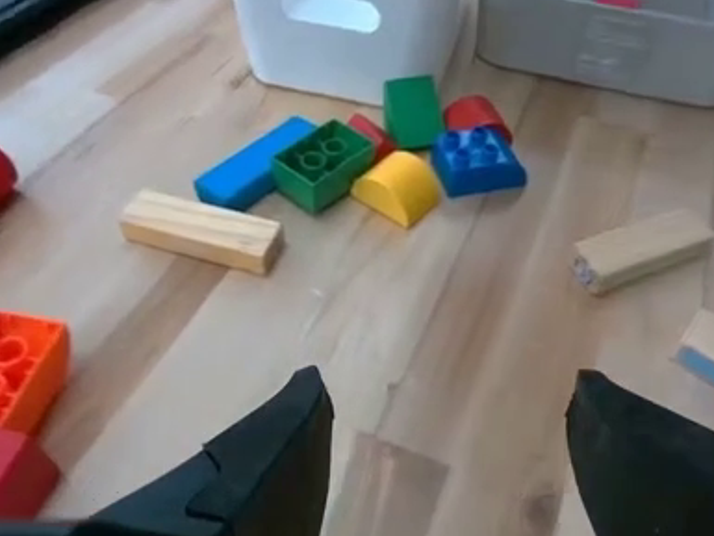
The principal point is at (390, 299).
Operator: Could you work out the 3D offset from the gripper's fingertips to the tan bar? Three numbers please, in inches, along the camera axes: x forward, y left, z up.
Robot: (6.9, 3.9, 2.0)
